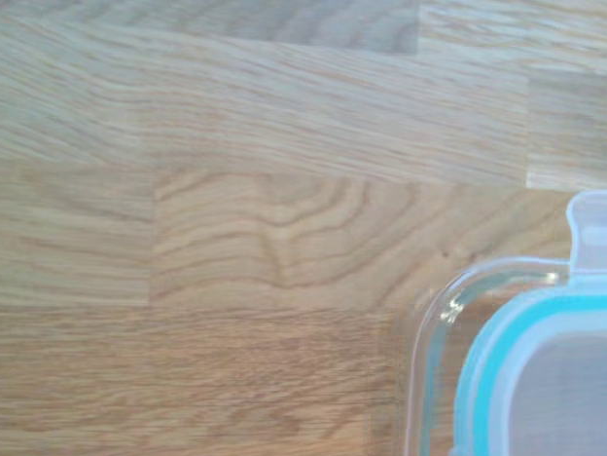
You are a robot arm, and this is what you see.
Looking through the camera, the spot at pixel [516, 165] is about 0.246 meters away.
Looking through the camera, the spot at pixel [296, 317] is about 0.227 meters away.
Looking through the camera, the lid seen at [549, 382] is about 0.246 meters away.
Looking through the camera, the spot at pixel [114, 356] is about 0.214 meters away.
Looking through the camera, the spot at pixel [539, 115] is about 0.249 meters away.
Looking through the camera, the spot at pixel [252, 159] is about 0.225 meters away.
